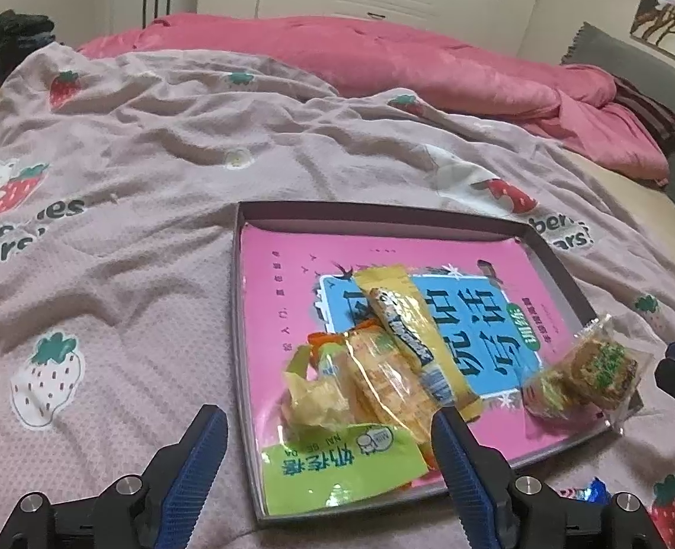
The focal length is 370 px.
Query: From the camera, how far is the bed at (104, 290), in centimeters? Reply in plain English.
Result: In camera coordinates, the bed at (104, 290) has a depth of 21.5 cm.
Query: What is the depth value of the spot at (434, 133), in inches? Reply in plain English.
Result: The spot at (434, 133) lies at roughly 18.9 in from the camera.
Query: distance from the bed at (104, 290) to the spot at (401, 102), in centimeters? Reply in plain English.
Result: The bed at (104, 290) and the spot at (401, 102) are 48.8 cm apart.
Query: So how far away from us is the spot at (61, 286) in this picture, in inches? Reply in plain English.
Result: Looking through the camera, the spot at (61, 286) is about 7.9 in away.
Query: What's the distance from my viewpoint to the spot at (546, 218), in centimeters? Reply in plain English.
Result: Seen from the camera, the spot at (546, 218) lies at a depth of 39.2 cm.
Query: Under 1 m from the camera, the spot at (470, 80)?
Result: Yes
